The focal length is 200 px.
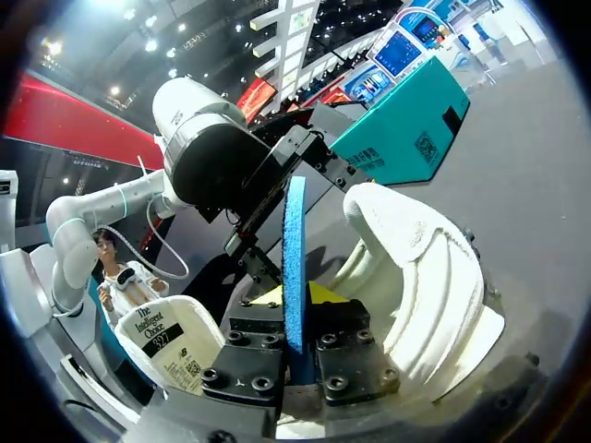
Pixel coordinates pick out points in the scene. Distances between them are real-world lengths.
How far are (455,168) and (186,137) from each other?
0.323m

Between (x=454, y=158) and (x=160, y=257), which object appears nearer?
(x=454, y=158)

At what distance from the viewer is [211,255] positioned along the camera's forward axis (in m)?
2.432

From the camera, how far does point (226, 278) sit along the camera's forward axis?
2.422 meters

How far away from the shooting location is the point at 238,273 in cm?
241.1

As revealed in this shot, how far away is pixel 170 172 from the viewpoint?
10.6 cm

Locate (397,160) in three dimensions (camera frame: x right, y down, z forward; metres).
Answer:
(0.165, -0.089, 0.295)

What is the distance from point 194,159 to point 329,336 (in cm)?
12.1

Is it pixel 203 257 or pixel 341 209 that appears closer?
pixel 341 209

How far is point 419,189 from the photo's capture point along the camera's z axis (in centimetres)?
27.1

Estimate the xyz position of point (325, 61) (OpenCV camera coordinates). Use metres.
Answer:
(1.041, -6.100, 6.150)

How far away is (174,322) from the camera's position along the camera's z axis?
0.090m

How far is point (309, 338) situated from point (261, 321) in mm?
23

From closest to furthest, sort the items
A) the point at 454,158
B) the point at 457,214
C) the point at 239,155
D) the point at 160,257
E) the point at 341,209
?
1. the point at 239,155
2. the point at 457,214
3. the point at 454,158
4. the point at 341,209
5. the point at 160,257

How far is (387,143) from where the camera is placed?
0.281 m

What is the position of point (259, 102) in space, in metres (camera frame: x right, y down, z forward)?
(-1.391, -3.840, 6.019)

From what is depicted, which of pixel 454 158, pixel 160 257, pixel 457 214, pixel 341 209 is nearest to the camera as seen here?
pixel 457 214

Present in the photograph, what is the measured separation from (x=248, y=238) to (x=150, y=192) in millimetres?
547

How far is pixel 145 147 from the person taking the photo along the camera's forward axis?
4399 mm

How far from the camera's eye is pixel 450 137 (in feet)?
0.856

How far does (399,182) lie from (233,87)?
7.238 m

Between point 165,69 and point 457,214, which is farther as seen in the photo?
point 165,69

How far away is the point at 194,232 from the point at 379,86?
24.292 feet
